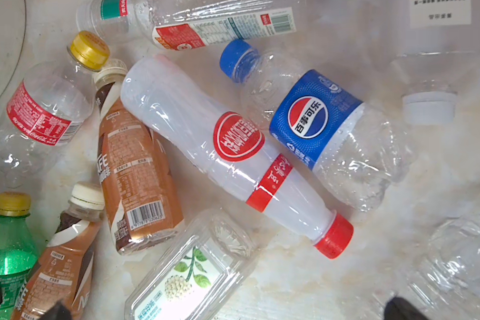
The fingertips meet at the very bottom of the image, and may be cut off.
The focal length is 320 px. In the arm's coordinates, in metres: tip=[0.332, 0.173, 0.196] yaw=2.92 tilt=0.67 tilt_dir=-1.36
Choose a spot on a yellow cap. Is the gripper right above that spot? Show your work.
Yellow cap: at (89, 49)
Where the gripper would land: (289, 233)
Gap right in the image: about -0.162 m
Gap up in the image: about 0.143 m
Image right, in the arm's axes = (cos(yaw), sin(yaw)) = (cos(2.92), sin(2.92)) = (-0.976, 0.220)
Image up, in the arm's axes = (-sin(yaw), cos(yaw)) = (-0.220, -0.976)
Move = gap right * image right + gap up * image up = -0.162 * (-0.976, 0.220) + 0.143 * (-0.220, -0.976) = (0.127, -0.175) m
Target = tip + move = (0.332, 0.173) + (0.127, -0.175) = (0.459, -0.002) m
Length of the move = sqrt(0.127^2 + (-0.175)^2) = 0.216 m
Lined up (within 0.02 m)? 0.216 >= 0.02, so no
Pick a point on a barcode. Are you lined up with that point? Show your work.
Barcode: at (146, 213)
Where the gripper would land: (289, 233)
Gap right in the image: about -0.104 m
Gap up in the image: about 0.014 m
Image right, in the arm's axes = (cos(yaw), sin(yaw)) = (cos(2.92), sin(2.92)) = (-0.976, 0.220)
Image up, in the arm's axes = (-sin(yaw), cos(yaw)) = (-0.220, -0.976)
Move = gap right * image right + gap up * image up = -0.104 * (-0.976, 0.220) + 0.014 * (-0.220, -0.976) = (0.098, -0.037) m
Target = tip + move = (0.332, 0.173) + (0.098, -0.037) = (0.430, 0.136) m
Length of the move = sqrt(0.098^2 + (-0.037)^2) = 0.105 m
Lined up (within 0.02 m)? 0.105 >= 0.02, so no
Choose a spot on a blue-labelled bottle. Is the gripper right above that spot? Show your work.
Blue-labelled bottle: at (340, 134)
Where the gripper would land: (289, 233)
Gap right in the image: about 0.039 m
Gap up in the image: about 0.065 m
Image right, in the arm's axes = (cos(yaw), sin(yaw)) = (cos(2.92), sin(2.92)) = (-0.976, 0.220)
Image up, in the arm's axes = (-sin(yaw), cos(yaw)) = (-0.220, -0.976)
Move = gap right * image right + gap up * image up = 0.039 * (-0.976, 0.220) + 0.065 * (-0.220, -0.976) = (-0.052, -0.055) m
Target = tip + move = (0.332, 0.173) + (-0.052, -0.055) = (0.280, 0.118) m
Length of the move = sqrt((-0.052)^2 + (-0.055)^2) = 0.076 m
Lined up (within 0.02 m)? 0.076 >= 0.02, so no
